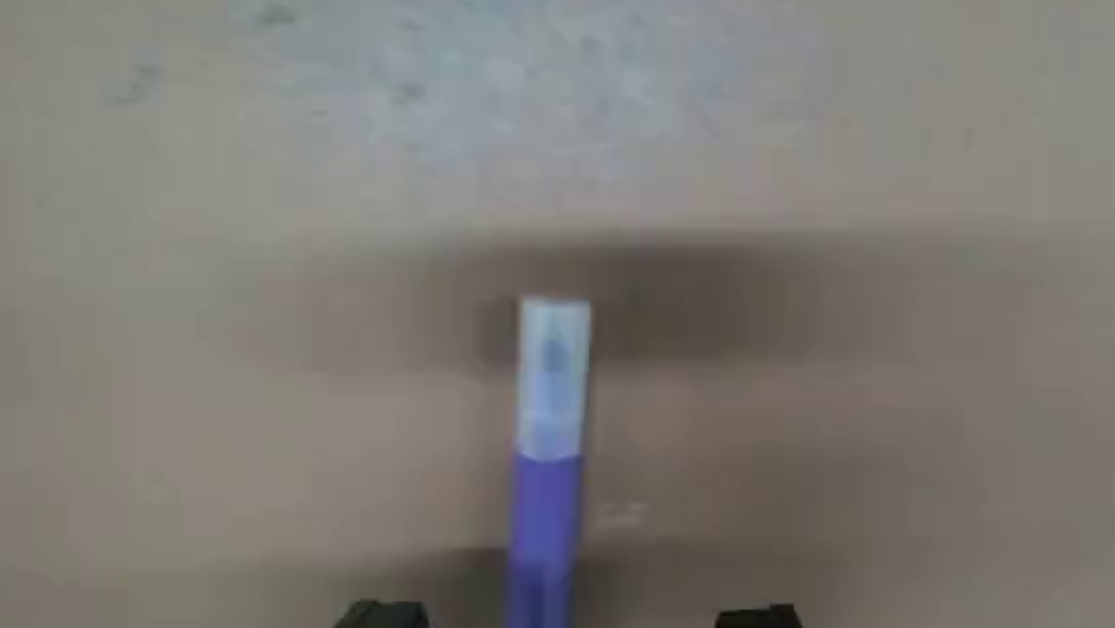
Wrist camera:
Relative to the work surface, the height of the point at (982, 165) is 0 inches.
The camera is 7 inches above the work surface.
